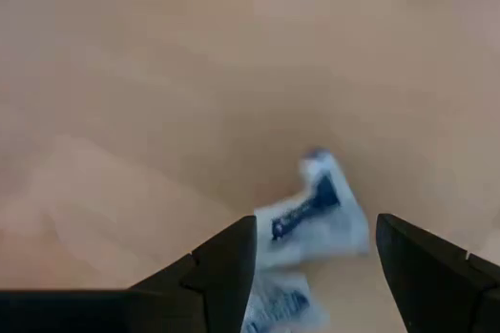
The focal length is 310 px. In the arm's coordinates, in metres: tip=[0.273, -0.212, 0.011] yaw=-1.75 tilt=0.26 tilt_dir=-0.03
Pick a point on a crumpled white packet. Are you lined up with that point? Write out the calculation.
Crumpled white packet: at (313, 215)
Where the gripper would land: (314, 220)
Gap right in the image ≈ -0.001 m
Gap up in the image ≈ 0.002 m
Image right, in the arm's axes = (cos(yaw), sin(yaw)) = (cos(-1.75), sin(-1.75)) = (-0.178, -0.984)
Image up, in the arm's axes = (-sin(yaw), cos(yaw)) = (0.984, -0.178)
Move = gap right × image right + gap up × image up = -0.001 × (-0.178, -0.984) + 0.002 × (0.984, -0.178) = (0.002, 0.001) m
New position = tip + move = (0.273, -0.212) + (0.002, 0.001) = (0.275, -0.211) m
Distance to move = √(0.002² + 0.001²) = 0.002 m
Lined up (within 0.02 m)? 0.002 < 0.02, so yes
